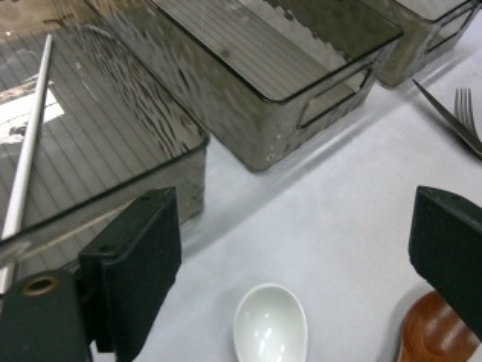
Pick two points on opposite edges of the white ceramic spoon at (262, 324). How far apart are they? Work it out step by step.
Real span ≈ 4.2 cm
Opposite edges: (234, 324), (307, 324)
Span in the image = 307 - 234 = 73 px
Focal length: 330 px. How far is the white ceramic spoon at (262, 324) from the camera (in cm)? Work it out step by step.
Depth = focal length * real span / span in the image = 330 * 4.2 / 73 = 19.0 cm
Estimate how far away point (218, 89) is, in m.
0.23
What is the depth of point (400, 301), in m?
0.22
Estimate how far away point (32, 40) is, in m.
0.30
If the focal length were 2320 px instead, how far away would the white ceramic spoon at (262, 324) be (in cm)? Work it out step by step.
Depth = focal length * real span / span in the image = 2320 * 4.2 / 73 = 133.5 cm
